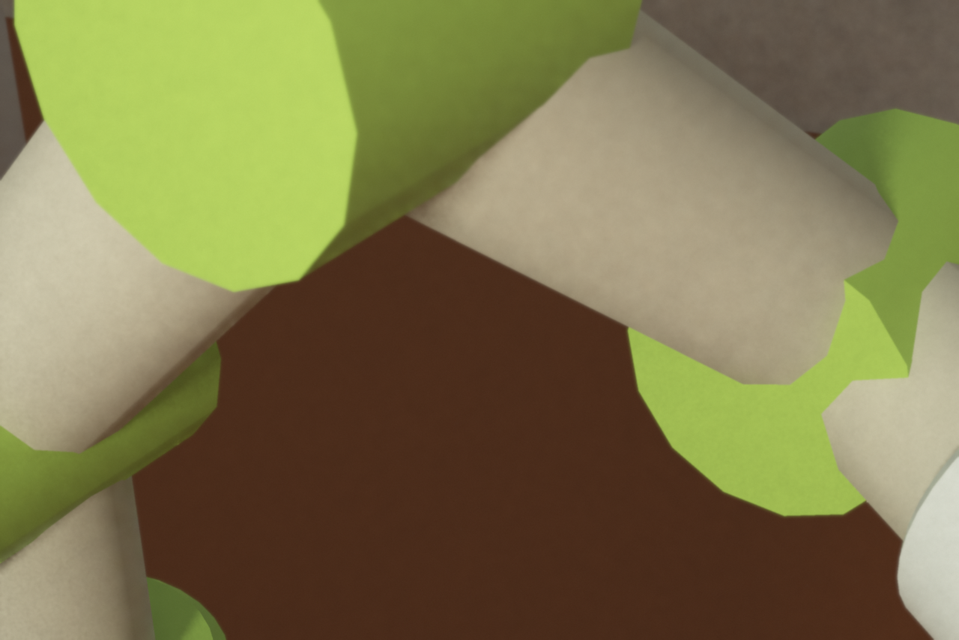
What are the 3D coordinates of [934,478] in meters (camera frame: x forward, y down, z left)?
(0.345, 0.032, -0.093)

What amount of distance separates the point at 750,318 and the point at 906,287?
0.042 meters

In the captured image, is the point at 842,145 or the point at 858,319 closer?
the point at 858,319

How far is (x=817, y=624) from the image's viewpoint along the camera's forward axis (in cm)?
171.2

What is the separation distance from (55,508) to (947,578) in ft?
0.655

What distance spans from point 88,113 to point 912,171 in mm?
205

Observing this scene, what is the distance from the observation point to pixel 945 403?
355 millimetres

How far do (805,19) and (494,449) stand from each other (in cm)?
100.0

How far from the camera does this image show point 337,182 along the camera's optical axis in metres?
0.248

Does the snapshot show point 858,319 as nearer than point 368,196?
No

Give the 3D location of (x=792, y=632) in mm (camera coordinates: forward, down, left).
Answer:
(1702, 315, -315)

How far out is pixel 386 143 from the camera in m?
0.249

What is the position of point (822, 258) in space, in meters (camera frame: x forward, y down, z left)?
(0.355, -0.013, -0.072)

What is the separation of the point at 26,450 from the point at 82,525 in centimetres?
4.1

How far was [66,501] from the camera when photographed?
0.395 m

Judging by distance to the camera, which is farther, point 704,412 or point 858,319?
point 704,412

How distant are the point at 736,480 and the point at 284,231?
180 mm

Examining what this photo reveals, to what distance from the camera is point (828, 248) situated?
35.6 cm

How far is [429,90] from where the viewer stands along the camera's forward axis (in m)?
0.252

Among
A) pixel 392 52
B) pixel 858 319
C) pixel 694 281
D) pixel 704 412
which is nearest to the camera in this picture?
pixel 392 52

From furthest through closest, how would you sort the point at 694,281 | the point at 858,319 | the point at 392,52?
the point at 858,319 > the point at 694,281 > the point at 392,52

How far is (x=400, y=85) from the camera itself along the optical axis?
0.247m

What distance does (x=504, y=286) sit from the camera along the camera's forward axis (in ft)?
7.505
